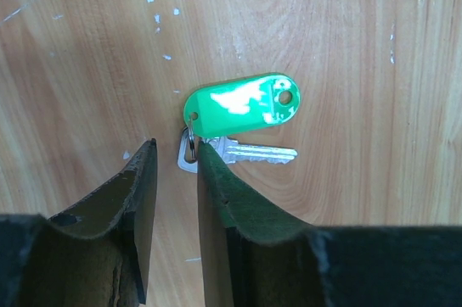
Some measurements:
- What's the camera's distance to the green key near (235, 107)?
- 15.3 cm
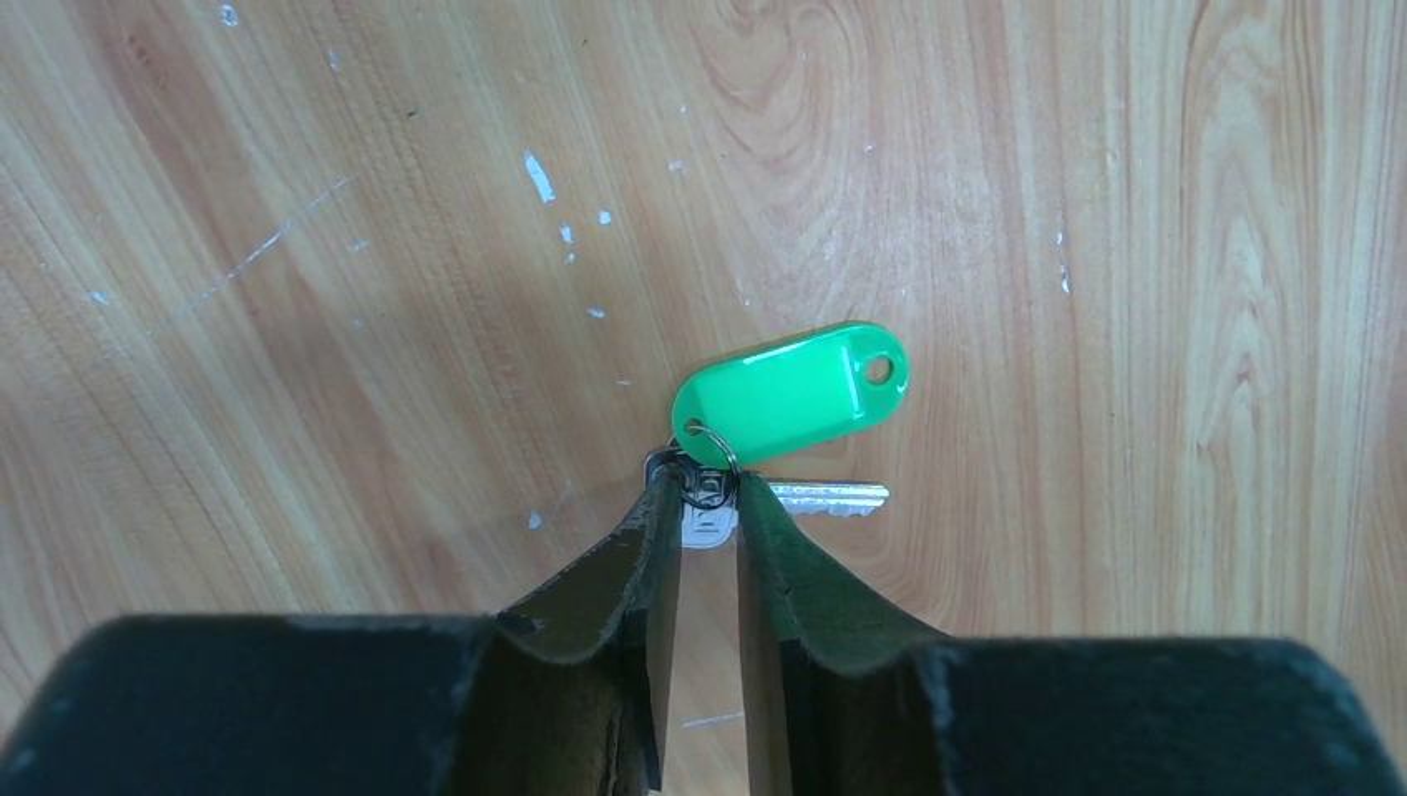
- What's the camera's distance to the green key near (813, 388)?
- 14.5 cm
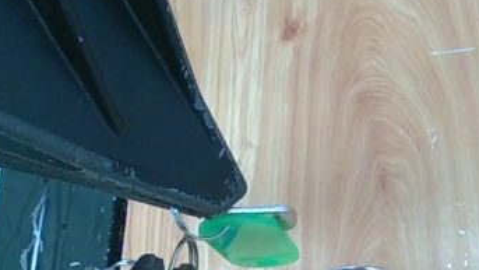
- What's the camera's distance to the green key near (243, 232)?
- 15.9 cm
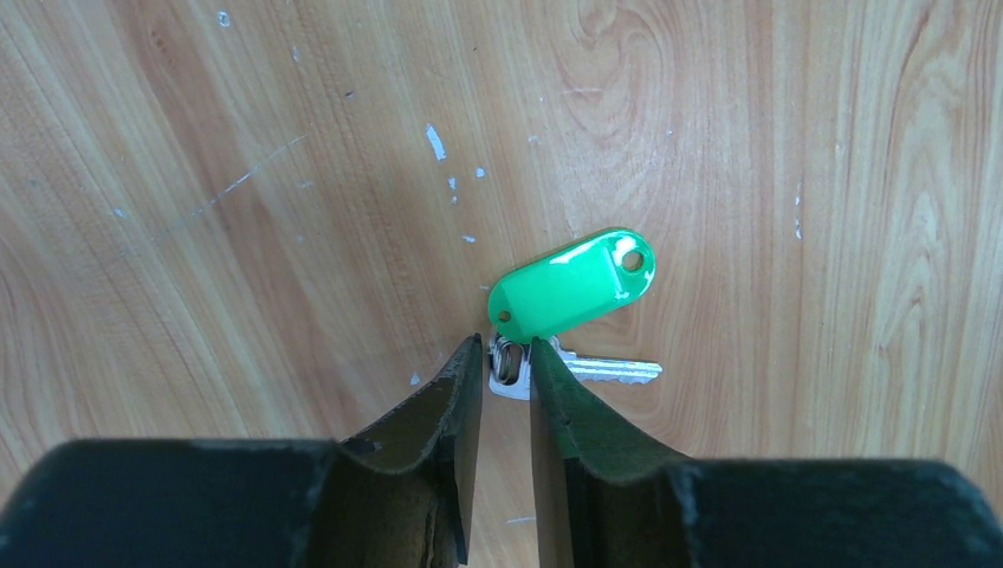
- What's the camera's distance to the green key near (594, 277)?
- 14.2 cm
